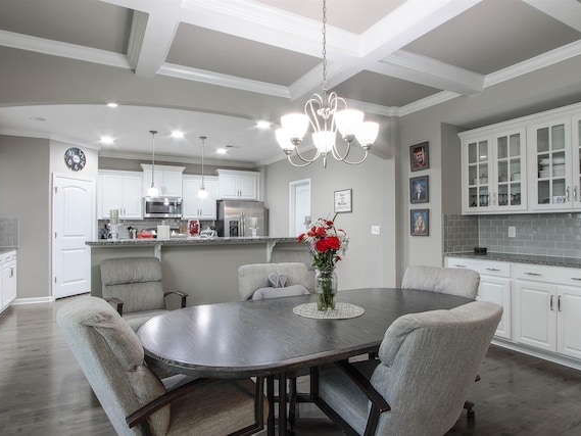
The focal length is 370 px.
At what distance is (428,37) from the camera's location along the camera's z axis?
2.79 m

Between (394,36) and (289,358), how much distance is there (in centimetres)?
224

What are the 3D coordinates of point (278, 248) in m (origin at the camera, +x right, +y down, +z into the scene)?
(-0.14, 0.36, 4.41)

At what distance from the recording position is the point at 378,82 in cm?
362

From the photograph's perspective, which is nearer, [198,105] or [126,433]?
[126,433]

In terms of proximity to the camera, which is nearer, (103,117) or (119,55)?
(119,55)

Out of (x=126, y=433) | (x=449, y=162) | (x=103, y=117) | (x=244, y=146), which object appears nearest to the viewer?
(x=126, y=433)

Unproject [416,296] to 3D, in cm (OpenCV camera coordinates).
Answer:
(86, 54, 254)

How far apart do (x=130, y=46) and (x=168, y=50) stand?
0.91 feet

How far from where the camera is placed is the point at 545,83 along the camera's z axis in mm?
3133

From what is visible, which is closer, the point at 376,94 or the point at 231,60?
the point at 231,60

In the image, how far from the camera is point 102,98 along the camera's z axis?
3.11 metres

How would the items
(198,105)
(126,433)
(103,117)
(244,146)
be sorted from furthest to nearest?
(244,146)
(103,117)
(198,105)
(126,433)

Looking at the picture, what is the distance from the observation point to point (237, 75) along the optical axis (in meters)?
3.49

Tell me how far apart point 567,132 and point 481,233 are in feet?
4.82

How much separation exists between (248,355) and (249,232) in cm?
629

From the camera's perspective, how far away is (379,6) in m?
2.44

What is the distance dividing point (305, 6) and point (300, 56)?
0.66 metres

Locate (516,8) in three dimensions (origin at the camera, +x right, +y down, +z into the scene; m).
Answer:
(1.47, -1.36, 2.38)

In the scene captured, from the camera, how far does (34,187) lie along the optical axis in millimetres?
5804

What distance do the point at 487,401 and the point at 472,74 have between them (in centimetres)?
280

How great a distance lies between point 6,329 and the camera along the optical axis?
14.3 feet

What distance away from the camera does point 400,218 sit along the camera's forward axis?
455 centimetres
